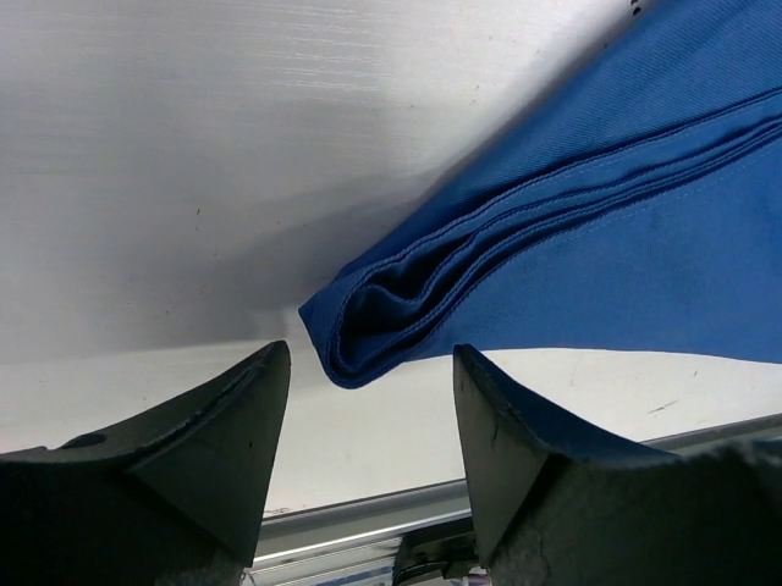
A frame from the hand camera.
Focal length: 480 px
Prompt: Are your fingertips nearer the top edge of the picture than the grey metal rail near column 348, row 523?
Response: yep

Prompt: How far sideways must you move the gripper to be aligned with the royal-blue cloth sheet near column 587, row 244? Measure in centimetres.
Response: right 7.1 centimeters

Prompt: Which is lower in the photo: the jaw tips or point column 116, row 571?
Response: point column 116, row 571

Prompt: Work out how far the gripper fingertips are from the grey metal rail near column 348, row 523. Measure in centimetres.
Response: 15.9 centimeters

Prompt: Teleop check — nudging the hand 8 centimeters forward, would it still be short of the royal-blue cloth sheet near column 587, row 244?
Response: nope

